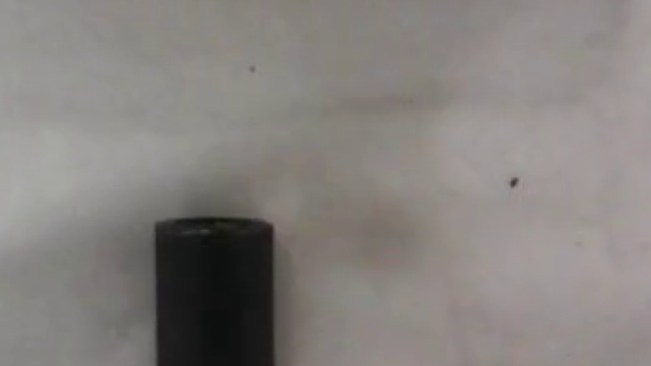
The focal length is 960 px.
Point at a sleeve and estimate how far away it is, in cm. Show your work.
Position in the image: (215, 335)
Endpoints: (156, 338), (273, 338)
Span in pixels = 273 − 156 = 117 px
Real span ≈ 1.7 cm
Depth = focal length × real span ÷ span in pixels = 960 × 1.7 ÷ 117 = 13.9 cm
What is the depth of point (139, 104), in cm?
14.8
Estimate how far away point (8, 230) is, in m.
0.145
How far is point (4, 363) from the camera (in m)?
0.146
